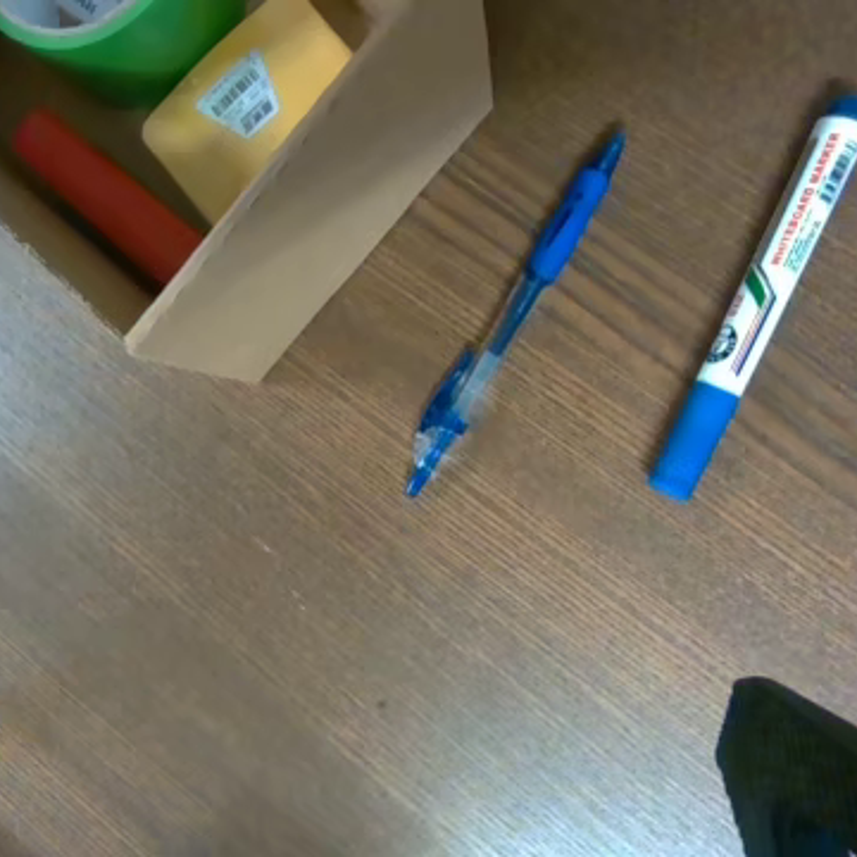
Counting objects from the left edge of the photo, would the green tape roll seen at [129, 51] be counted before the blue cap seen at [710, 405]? yes
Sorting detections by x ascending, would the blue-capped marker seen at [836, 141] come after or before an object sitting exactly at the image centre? after
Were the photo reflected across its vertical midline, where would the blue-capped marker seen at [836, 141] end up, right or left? left
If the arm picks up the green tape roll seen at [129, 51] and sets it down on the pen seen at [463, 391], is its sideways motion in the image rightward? yes
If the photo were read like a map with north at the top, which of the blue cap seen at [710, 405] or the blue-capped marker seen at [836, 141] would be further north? the blue-capped marker
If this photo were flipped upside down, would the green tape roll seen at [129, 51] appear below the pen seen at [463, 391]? yes
